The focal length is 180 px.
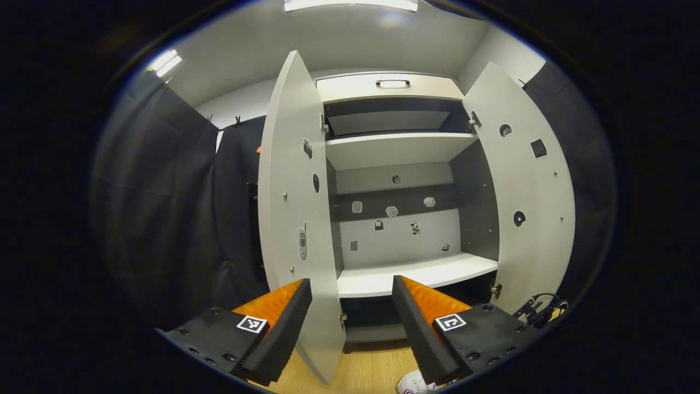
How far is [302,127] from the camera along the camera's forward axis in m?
0.28

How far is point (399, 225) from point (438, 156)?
1.054 feet

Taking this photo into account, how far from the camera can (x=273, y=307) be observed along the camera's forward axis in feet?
0.29

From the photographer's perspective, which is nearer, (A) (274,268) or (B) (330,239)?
(A) (274,268)

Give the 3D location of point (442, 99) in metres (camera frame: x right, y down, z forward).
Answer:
(0.324, -0.400, 0.456)

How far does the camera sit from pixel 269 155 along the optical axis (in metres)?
0.17

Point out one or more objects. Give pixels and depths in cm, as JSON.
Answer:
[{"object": "open cabinet", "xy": [404, 163], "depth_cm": 61.9}]

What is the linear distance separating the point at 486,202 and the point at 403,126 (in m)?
0.47

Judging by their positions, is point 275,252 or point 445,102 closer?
point 275,252

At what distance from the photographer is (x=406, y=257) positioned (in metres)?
0.61

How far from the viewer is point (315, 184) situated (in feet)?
1.10

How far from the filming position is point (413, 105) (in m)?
0.51

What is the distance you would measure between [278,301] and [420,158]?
61.8 centimetres

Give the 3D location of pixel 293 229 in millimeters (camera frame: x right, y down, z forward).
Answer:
(-73, 42, 213)

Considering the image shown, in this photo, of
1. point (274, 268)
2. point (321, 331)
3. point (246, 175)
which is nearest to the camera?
point (274, 268)

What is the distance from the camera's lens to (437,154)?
537 mm

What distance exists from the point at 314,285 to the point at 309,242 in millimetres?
85

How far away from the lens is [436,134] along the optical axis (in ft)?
1.40
